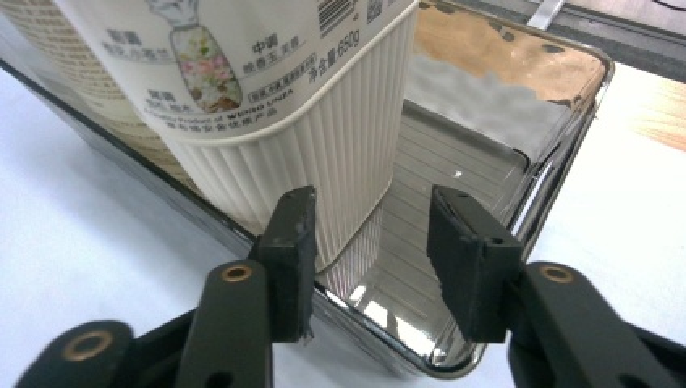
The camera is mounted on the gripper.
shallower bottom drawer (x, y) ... Not in the image.
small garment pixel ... Can't see any small garment.
